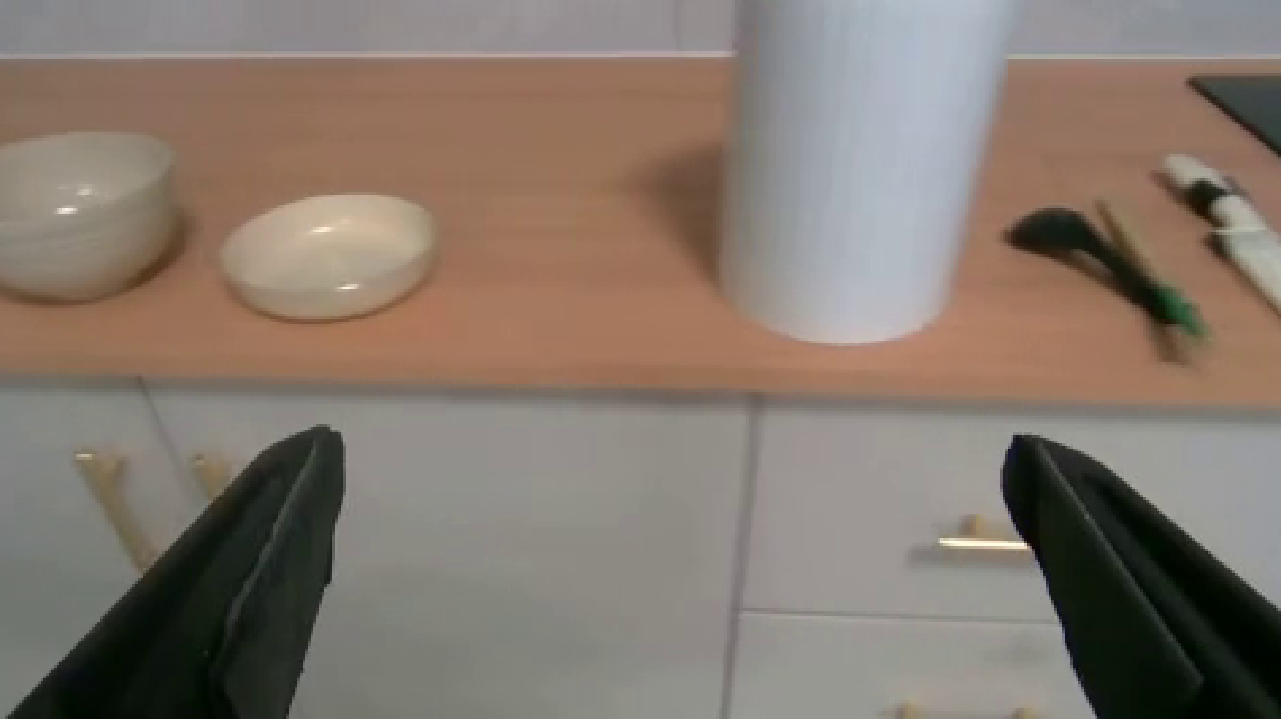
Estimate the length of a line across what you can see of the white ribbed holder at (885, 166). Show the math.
Actual span ≈ 13.0 cm
Endpoints: (725, 156), (975, 173)
Span in pixels = sqrt((975 - 725)^2 + (173 - 156)^2) = 251 px
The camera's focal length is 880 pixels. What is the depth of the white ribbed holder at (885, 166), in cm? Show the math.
Distance = focal length * actual span / span in pixels = 880 * 13.0 / 251 = 45.6 cm
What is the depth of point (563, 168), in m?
0.70
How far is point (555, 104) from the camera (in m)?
0.81
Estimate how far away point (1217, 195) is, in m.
0.61
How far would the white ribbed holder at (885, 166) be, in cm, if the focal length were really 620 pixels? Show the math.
Distance = focal length * actual span / span in pixels = 620 * 13.0 / 251 = 32.1 cm
